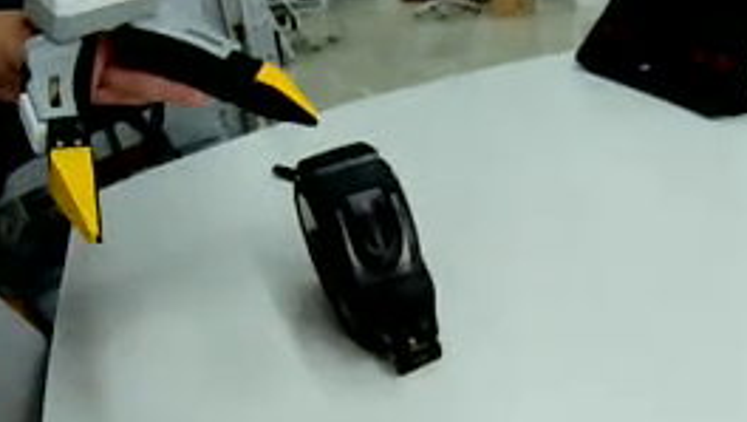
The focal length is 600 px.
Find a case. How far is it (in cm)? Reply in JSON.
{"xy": [369, 259], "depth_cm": 26.4}
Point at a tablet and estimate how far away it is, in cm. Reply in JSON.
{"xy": [680, 38], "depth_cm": 53.0}
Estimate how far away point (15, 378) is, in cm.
29.5
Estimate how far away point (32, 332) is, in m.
0.334
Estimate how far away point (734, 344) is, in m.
0.256
